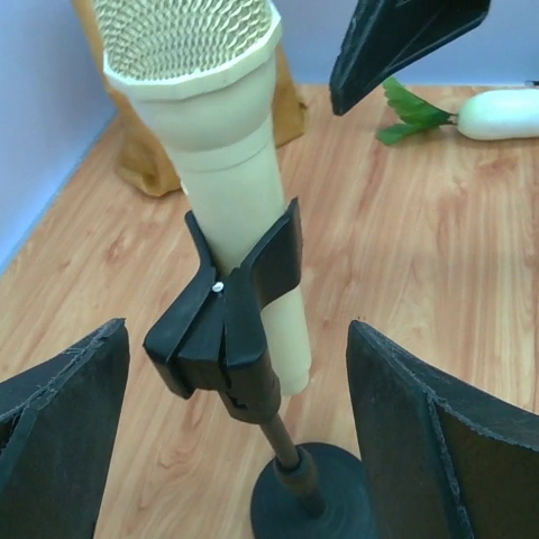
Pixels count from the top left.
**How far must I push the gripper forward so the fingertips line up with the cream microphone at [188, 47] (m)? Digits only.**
0.041

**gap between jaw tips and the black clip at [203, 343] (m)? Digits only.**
0.011

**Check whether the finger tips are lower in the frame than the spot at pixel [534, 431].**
no

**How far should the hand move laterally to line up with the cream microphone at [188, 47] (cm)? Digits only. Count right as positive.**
-1.2

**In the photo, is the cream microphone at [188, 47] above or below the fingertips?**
above

